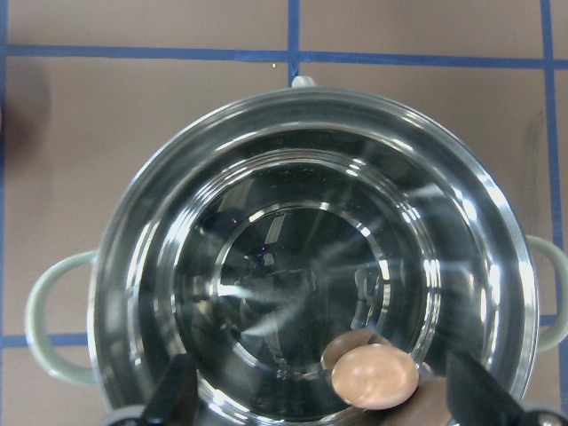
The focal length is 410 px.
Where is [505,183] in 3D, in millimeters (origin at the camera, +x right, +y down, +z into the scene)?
(190, -25, 358)

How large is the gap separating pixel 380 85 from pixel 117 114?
0.222 m

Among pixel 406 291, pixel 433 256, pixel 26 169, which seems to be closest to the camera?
pixel 433 256

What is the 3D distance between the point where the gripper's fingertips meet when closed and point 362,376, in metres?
0.119

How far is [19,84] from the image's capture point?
330 mm

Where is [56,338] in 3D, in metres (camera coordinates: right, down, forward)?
(-0.180, 0.098, 0.319)

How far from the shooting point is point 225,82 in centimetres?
34.4

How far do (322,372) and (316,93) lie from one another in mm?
195

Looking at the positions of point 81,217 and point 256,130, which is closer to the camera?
point 256,130

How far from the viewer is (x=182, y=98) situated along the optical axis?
34.0 centimetres

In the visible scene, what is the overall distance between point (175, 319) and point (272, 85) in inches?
8.02

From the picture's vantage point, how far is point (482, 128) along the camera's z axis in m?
0.360

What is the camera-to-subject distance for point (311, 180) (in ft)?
0.946

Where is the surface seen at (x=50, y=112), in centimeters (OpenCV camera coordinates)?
(-19.2, -8.1, 33.1)

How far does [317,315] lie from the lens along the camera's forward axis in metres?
0.304

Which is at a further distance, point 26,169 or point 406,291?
point 26,169

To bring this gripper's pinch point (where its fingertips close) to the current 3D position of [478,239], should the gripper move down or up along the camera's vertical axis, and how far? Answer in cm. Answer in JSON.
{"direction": "up", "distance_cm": 4.3}

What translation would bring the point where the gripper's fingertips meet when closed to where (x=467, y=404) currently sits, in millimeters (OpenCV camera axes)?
(44, 2, -32)

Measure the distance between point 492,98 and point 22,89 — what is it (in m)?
0.396

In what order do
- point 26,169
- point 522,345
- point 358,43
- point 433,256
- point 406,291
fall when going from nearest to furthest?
point 522,345
point 433,256
point 406,291
point 26,169
point 358,43

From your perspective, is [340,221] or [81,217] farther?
[81,217]

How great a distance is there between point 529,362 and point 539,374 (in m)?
0.172

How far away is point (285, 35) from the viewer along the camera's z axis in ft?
1.151

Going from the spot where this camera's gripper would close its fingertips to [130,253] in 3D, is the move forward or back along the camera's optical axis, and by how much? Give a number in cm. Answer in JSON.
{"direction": "forward", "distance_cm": 6.3}

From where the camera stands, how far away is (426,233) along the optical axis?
27.5cm

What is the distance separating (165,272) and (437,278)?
179 millimetres

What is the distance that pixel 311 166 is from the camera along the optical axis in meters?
0.278
